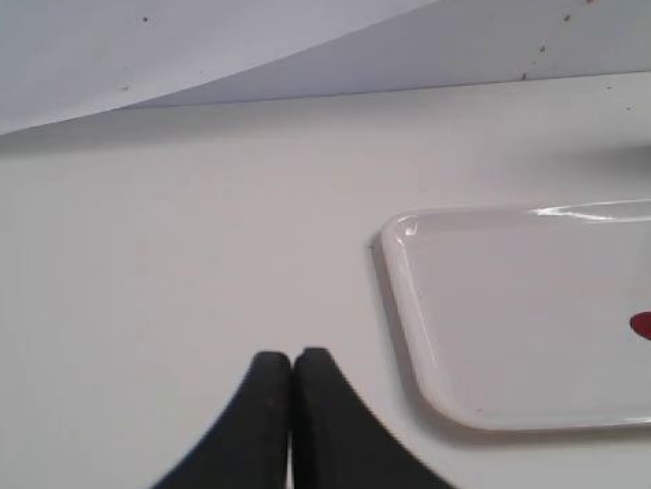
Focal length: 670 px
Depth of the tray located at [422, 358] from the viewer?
375 millimetres
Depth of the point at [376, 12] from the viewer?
593 millimetres
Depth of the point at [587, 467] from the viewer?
316 millimetres
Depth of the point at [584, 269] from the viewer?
438 millimetres
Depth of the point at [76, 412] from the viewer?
352 millimetres
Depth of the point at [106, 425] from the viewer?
343 millimetres
